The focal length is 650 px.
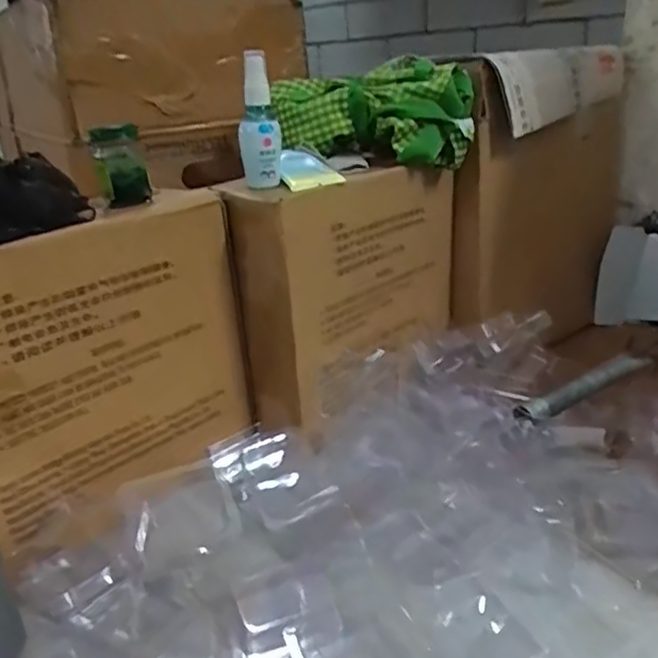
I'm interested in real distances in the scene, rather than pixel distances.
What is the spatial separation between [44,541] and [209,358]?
0.696ft

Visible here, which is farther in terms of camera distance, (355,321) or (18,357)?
(355,321)

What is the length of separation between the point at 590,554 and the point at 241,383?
0.356 meters

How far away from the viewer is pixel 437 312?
31.29 inches

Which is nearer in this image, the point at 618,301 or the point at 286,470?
the point at 286,470

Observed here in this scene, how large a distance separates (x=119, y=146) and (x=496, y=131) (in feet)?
1.390

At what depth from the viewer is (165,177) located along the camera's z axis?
2.362ft

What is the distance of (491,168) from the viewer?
75.1 cm

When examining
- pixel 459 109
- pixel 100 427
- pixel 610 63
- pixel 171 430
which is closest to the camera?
pixel 100 427

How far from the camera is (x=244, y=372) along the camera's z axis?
665 mm

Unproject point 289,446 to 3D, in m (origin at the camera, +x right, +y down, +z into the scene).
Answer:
(-0.039, 0.115, 0.633)

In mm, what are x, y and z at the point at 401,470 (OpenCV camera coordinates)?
(69, 133, 611)

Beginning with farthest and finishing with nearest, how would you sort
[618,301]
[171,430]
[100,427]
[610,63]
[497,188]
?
[618,301] → [610,63] → [497,188] → [171,430] → [100,427]

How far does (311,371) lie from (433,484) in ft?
0.532

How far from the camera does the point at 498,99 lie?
0.726 metres

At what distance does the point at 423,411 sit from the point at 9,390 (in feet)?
1.244

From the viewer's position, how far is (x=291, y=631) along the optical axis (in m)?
0.455

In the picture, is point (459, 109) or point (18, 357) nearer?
point (18, 357)

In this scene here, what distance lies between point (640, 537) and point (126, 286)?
472 millimetres

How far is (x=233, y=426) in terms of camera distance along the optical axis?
2.201 ft

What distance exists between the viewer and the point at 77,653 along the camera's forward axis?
1.497ft

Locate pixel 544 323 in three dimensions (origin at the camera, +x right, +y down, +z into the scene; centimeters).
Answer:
(23.8, -0.6, 71.3)

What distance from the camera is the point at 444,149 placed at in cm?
69.2
